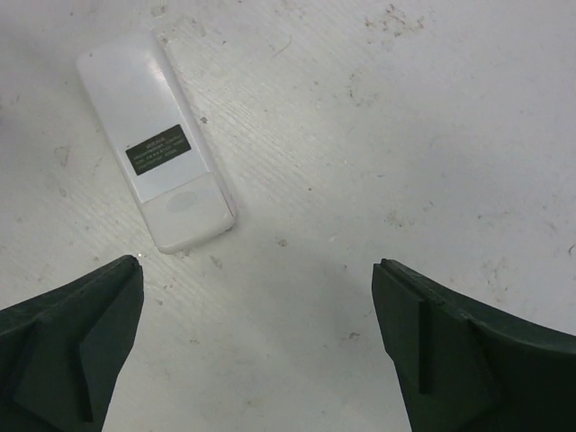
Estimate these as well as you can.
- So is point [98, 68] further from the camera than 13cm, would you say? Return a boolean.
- True
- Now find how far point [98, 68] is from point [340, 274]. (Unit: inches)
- About 7.9in.
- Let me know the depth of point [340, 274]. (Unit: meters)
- About 0.259m.
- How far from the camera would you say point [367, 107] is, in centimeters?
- About 25.7cm.
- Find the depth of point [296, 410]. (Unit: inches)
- About 10.3in.
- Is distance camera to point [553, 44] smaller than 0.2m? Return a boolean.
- False
